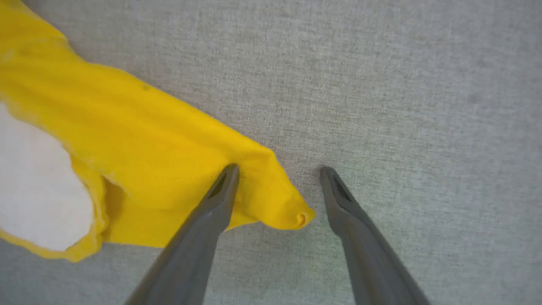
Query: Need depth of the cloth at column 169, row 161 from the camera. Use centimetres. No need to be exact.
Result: That's 10 centimetres.
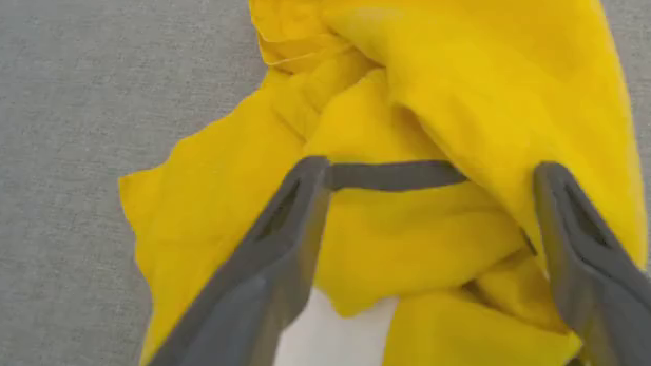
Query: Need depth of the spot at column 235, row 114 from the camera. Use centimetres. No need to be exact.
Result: That's 21 centimetres.
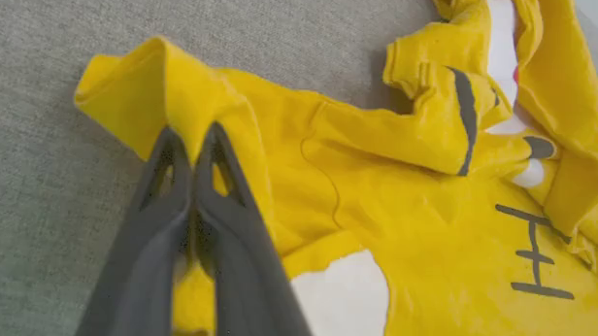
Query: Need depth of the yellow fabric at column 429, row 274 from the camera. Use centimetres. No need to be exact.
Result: That's 21 centimetres.
